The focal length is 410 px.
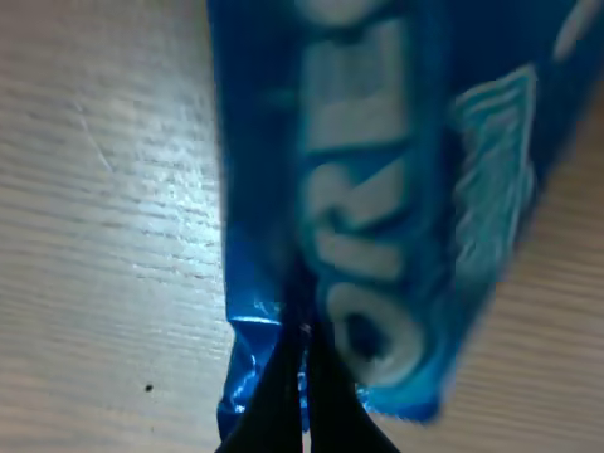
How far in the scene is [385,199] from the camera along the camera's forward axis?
0.284 feet

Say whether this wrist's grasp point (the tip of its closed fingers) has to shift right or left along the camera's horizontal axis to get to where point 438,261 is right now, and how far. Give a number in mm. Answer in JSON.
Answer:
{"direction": "right", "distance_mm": 34}

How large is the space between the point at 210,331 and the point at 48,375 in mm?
59

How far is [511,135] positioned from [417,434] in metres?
0.11

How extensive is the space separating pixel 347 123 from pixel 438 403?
9.5cm

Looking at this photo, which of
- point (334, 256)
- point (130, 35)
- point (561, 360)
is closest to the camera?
point (130, 35)

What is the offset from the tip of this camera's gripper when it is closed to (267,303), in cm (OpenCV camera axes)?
(-0.6, -1.5, 0.6)

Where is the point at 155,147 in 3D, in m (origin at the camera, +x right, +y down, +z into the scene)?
(-0.031, -0.017, 0.085)

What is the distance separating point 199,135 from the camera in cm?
8.3

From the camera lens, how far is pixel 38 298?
0.357 ft

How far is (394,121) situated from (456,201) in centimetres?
2.3

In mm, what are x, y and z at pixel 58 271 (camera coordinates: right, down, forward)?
(-63, 12, 103)

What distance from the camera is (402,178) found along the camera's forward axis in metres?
0.09

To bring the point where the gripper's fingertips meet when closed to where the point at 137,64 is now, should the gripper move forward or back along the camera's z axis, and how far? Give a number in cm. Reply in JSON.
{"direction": "back", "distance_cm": 1.9}

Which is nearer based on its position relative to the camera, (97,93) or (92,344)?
(97,93)

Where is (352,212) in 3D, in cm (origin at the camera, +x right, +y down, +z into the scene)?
(1.1, -0.3, 8.8)

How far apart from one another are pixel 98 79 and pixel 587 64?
0.299ft

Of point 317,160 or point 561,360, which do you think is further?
point 561,360

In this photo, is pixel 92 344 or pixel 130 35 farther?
pixel 92 344

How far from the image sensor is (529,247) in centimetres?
9.7

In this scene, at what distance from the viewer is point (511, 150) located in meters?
0.08

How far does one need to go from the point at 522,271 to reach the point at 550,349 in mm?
32

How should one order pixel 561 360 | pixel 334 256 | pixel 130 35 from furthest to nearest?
1. pixel 561 360
2. pixel 334 256
3. pixel 130 35

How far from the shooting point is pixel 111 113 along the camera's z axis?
8.1 centimetres

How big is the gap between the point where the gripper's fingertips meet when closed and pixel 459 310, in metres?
0.05

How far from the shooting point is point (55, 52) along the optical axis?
0.244 ft

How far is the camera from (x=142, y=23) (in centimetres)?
7.2
